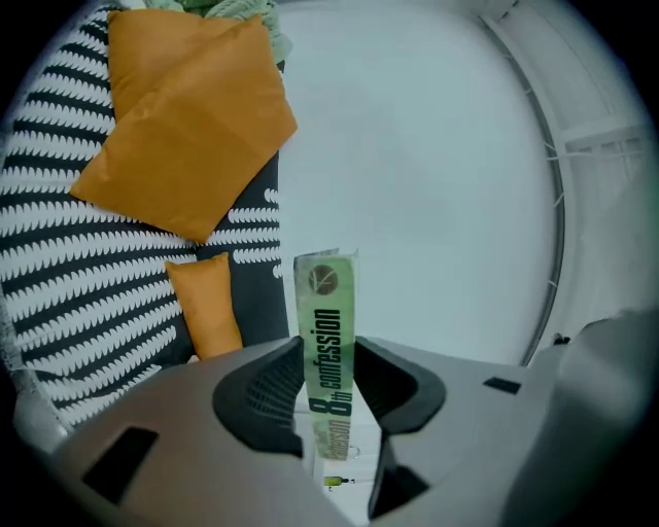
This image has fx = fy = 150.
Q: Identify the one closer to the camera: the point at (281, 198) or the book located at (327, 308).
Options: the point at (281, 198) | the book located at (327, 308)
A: the book located at (327, 308)
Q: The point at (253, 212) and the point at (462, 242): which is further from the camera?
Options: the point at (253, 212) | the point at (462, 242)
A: the point at (462, 242)
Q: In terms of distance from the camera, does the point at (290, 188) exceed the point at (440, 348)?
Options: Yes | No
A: No
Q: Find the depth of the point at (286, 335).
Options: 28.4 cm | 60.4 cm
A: 60.4 cm
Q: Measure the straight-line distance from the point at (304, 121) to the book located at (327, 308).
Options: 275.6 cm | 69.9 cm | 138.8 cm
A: 69.9 cm
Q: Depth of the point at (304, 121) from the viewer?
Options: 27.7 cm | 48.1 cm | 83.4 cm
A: 48.1 cm
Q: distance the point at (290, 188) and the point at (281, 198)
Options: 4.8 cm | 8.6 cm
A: 4.8 cm
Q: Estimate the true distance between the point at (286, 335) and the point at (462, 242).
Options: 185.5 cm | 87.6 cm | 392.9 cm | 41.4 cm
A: 87.6 cm
